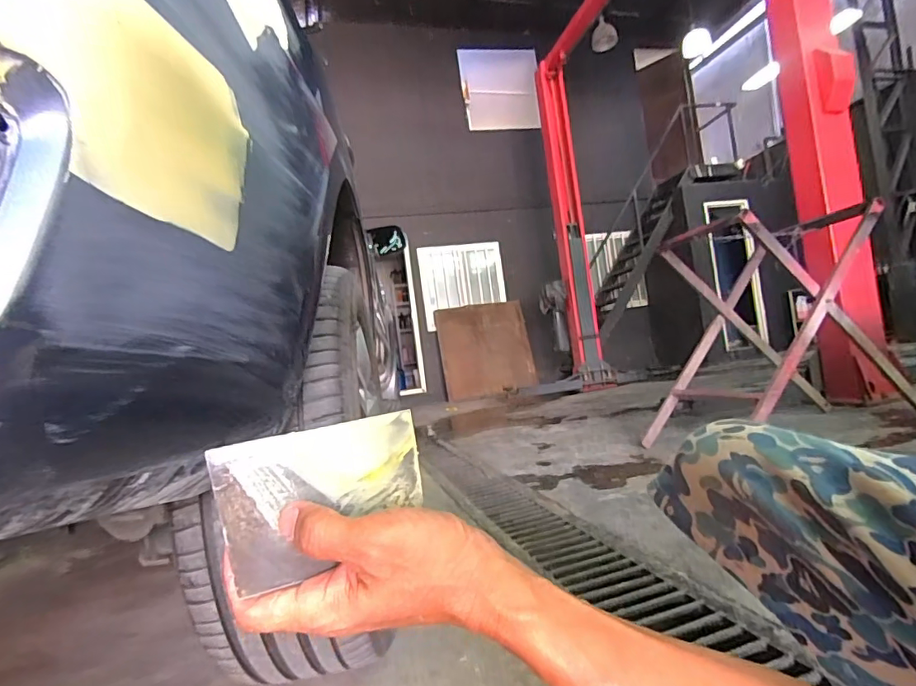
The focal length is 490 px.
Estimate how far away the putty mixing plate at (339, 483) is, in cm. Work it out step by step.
Opposite edges: (221, 526), (421, 481)
Actual size ≈ 12.1 cm
Size in pixels = √((421 - 221)² + (526 - 481)²) = 205 px
Depth = focal length × actual size / size in pixels = 490 × 12.1 / 205 = 28.9 cm
